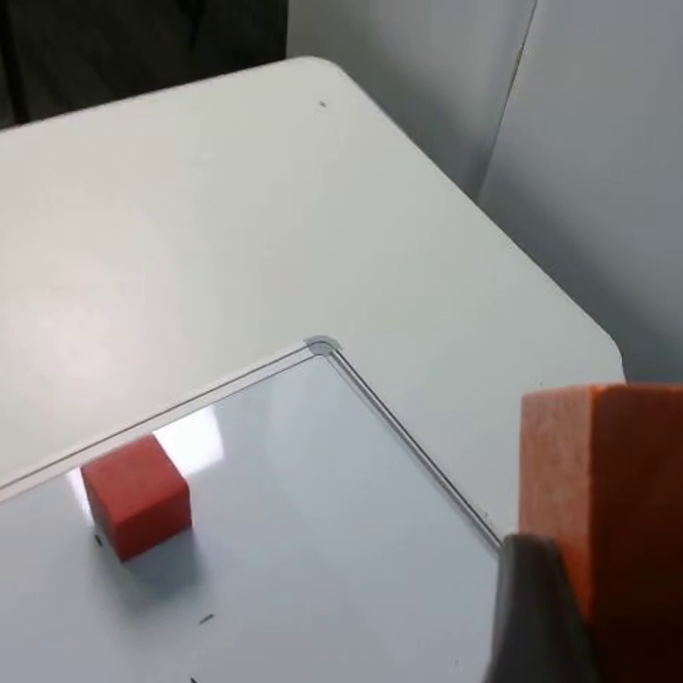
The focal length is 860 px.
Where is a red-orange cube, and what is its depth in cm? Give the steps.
Pixel: (138, 494)
Edge pixels: (115, 450), (161, 542)
Size in the image = sqrt((161 - 115)^2 + (542 - 450)^2) = 103 px
Actual size ≈ 6.8 cm
Depth = focal length * actual size / size in the image = 860 * 6.8 / 103 = 56.8 cm
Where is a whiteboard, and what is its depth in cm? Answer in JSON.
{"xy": [330, 562], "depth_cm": 59.2}
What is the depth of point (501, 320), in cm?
77.2
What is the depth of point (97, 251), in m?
0.738
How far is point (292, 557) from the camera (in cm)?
58.9
